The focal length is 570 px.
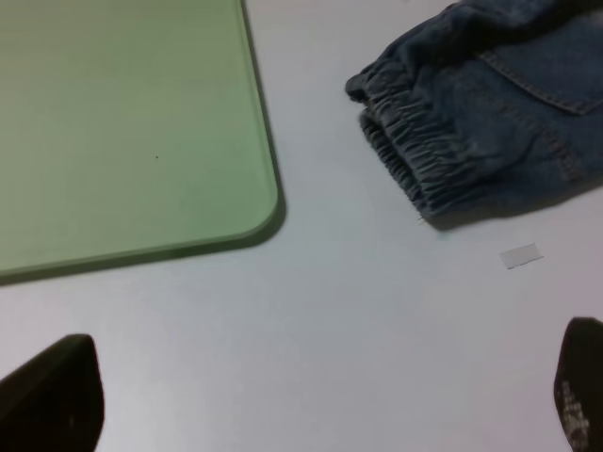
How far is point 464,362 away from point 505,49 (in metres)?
0.266

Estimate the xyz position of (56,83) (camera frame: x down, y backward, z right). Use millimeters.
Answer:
(-117, -478, -203)

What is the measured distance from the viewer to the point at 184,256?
400mm

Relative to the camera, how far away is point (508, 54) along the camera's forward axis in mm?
476

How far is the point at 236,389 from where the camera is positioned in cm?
35.4

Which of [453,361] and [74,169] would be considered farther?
[74,169]

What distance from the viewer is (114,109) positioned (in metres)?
0.465

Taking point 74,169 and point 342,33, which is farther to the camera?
point 342,33

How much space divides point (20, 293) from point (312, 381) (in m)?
0.202

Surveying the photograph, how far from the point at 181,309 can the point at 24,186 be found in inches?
6.19

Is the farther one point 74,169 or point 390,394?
point 74,169

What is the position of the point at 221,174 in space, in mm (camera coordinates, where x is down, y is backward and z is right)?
(-38, -435, -61)

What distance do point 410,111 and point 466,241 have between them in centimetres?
10.7

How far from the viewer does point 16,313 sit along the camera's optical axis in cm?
37.7

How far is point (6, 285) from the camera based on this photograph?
0.387 m

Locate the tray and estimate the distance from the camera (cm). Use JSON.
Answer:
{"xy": [123, 123], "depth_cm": 45.8}

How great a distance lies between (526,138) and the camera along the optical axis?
431mm

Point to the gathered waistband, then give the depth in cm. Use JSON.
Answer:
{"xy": [424, 141], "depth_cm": 41.9}

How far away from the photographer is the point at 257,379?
1.171 feet
